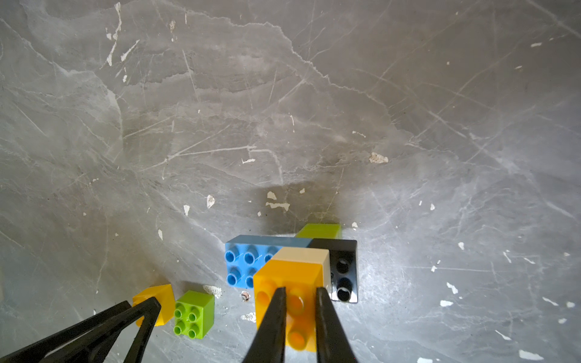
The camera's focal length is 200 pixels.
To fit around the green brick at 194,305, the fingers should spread 3.9cm.
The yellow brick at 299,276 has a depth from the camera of 8.9cm.
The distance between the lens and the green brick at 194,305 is 19.7cm.
